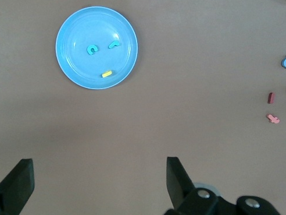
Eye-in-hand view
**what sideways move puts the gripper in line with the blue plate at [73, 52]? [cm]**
9.5 cm left to line up with the blue plate at [73, 52].

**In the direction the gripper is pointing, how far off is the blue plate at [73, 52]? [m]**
It's 0.402 m.

